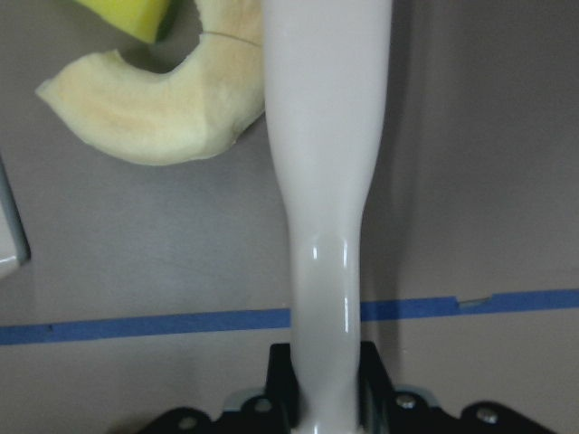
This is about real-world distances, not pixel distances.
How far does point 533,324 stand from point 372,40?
0.500 ft

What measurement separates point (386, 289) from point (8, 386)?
0.611ft

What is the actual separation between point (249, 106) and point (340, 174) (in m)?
0.053

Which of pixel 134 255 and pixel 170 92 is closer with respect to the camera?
pixel 170 92

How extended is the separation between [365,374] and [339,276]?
0.110 ft

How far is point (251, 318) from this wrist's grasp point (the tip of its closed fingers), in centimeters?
4.7

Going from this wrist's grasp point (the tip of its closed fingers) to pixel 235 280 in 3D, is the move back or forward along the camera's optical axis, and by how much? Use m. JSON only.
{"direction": "forward", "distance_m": 0.028}

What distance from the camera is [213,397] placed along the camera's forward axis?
202 mm

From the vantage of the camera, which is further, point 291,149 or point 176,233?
point 176,233

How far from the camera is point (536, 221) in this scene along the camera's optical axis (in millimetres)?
183

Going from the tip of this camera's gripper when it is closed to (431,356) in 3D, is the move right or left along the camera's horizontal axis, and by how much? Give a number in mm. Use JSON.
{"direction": "right", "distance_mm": 54}

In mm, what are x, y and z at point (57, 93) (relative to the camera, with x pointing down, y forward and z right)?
(-45, 156, -89)

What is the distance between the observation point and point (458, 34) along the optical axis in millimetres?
166

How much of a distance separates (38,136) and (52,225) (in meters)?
0.038

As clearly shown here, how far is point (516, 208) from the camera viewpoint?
18.2 cm

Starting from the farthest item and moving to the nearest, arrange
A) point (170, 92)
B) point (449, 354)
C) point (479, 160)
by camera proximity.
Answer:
point (449, 354), point (479, 160), point (170, 92)

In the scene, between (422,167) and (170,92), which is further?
(422,167)

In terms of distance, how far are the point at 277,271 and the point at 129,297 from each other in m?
0.068

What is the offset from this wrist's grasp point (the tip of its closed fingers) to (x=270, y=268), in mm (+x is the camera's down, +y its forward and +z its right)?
(-36, 27, -22)

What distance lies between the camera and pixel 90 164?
17.5 cm

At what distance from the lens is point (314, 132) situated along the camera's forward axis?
12.5 cm

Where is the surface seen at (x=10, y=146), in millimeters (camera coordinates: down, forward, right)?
(-28, 173, -118)

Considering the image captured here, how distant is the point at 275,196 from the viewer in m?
0.181

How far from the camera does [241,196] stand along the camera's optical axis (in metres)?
0.180

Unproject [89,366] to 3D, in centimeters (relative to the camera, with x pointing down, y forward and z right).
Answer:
(7.2, 19.8, -9.8)

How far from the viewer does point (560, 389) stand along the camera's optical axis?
201mm

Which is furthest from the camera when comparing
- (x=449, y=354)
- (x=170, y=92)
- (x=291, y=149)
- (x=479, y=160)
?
(x=449, y=354)
